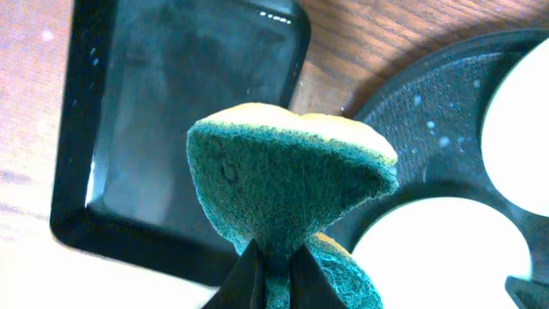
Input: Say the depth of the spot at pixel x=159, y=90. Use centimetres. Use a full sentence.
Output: The estimated depth of the spot at pixel x=159, y=90 from the camera is 26.9 centimetres.
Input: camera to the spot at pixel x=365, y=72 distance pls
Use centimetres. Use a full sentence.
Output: In this image, the depth of the spot at pixel x=365, y=72 is roughly 26.1 centimetres.
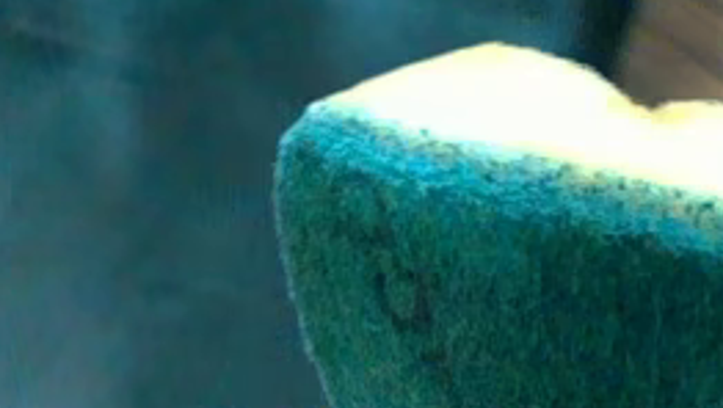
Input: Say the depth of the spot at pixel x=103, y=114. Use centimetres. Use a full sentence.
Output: The estimated depth of the spot at pixel x=103, y=114 from the camera is 27.1 centimetres.
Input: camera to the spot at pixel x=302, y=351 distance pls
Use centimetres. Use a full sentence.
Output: In this image, the depth of the spot at pixel x=302, y=351 is roughly 26.4 centimetres.
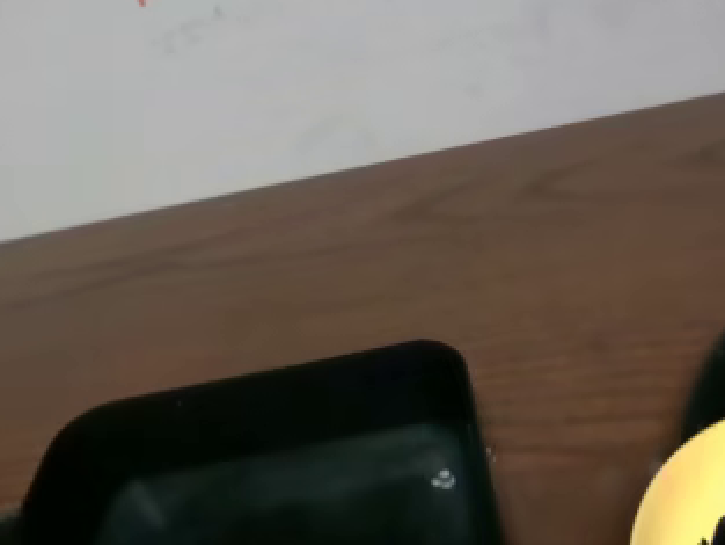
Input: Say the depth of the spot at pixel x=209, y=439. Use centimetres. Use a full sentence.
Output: The estimated depth of the spot at pixel x=209, y=439 from the camera is 35.5 centimetres.
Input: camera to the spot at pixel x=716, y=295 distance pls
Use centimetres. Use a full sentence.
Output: In this image, the depth of the spot at pixel x=716, y=295 is roughly 37.2 centimetres.
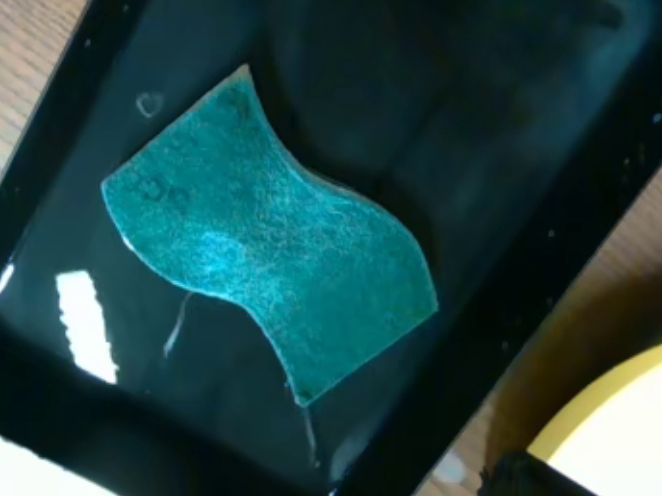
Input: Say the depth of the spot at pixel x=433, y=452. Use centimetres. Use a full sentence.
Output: The estimated depth of the spot at pixel x=433, y=452 from the camera is 25.7 centimetres.
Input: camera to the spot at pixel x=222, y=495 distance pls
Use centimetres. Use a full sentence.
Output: In this image, the depth of the spot at pixel x=222, y=495 is roughly 26.5 centimetres.
